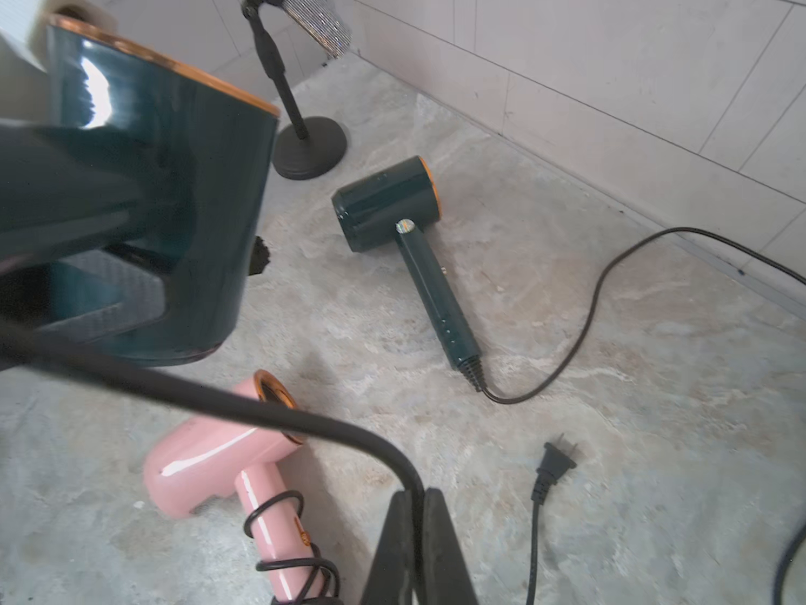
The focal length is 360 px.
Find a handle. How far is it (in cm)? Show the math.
Location: (425, 270)
Edges: (403, 220), (466, 359)
Span in the image = √((466 − 403)² + (359 − 220)²) = 153 px
Actual span ≈ 16.1 cm
Depth = focal length × actual span ÷ span in the image = 360 × 16.1 ÷ 153 = 37.9 cm
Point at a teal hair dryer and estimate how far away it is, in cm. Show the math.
Location: (385, 206)
Edges: (375, 173), (454, 369)
Span in the image = √((454 − 375)² + (369 − 173)²) = 211 px
Actual span ≈ 22.0 cm
Depth = focal length × actual span ÷ span in the image = 360 × 22.0 ÷ 211 = 37.5 cm
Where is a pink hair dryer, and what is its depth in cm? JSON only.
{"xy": [216, 457], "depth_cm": 29.5}
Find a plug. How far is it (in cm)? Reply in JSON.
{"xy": [558, 461], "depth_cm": 31.8}
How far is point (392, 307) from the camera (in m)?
0.414
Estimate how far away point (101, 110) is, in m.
0.105
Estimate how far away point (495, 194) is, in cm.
47.1
